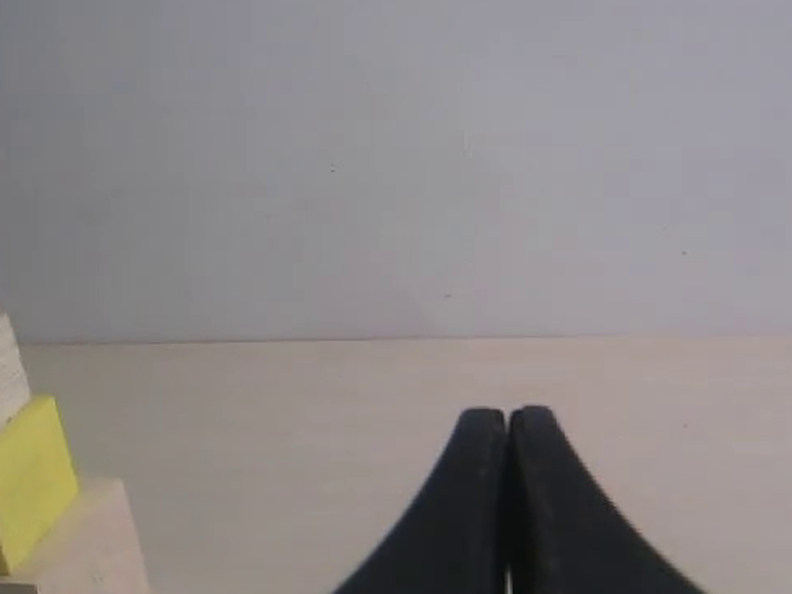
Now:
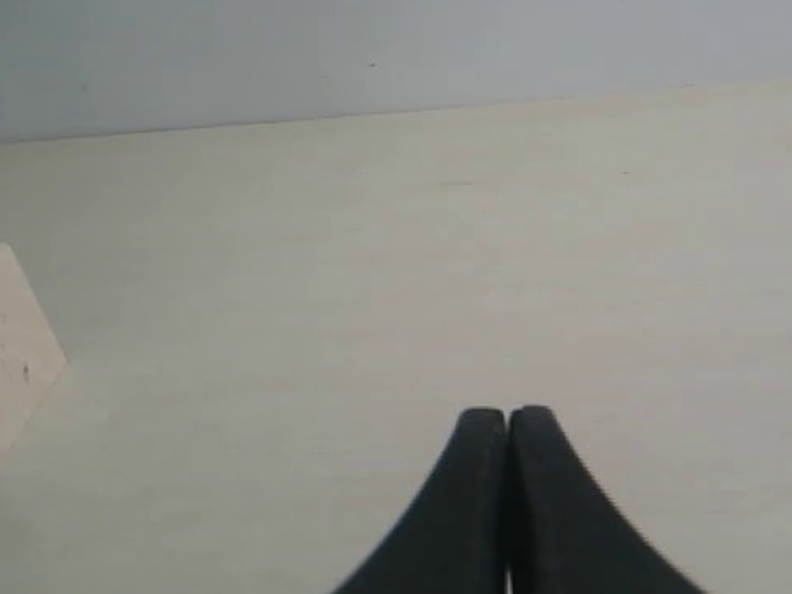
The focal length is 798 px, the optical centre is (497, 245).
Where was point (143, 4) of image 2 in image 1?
[259, 232]
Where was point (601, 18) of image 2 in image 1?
[671, 269]
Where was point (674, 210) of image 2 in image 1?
[740, 475]
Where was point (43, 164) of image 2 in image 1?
[147, 368]
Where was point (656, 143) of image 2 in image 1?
[722, 396]
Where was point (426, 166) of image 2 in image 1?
[498, 400]
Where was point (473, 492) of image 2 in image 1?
on the gripper
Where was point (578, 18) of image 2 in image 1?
[649, 268]
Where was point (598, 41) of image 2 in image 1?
[667, 289]
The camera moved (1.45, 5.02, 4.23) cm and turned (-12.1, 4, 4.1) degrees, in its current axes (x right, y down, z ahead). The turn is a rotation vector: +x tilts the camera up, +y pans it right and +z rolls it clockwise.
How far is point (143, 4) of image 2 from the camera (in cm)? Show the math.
Match in image 1: (259, 232)
Lens distortion: small
Corrected for the turn = (259, 232) rotated by (12.1, -4, -4.1) degrees = (184, 78)
Parallax in y = 78 − 4 = 74 px
Pixels from centre = 78 − 245 = -167 px
Depth = (focal length × move down − pixels from centre × move ahead) / parallax = (798 × 5.02 − (-167) × 4.23) / 74 = (4005.96 − (-706.41)) / 74 = 4712.37 / 74 = 63.7 cm
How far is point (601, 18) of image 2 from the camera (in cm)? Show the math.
Match in image 1: (671, 269)
Lens distortion: small
Corrected for the turn = (671, 269) rotated by (12.1, -4, -4.1) degrees = (611, 89)
Parallax in y = 89 − 18 = 71 px
Pixels from centre = 89 − 245 = -156 px
Depth = (focal length × move down − pixels from centre × move ahead) / parallax = (798 × 5.02 − (-156) × 4.23) / 71 = (4005.96 − (-659.88)) / 71 = 4665.84 / 71 = 65.7 cm
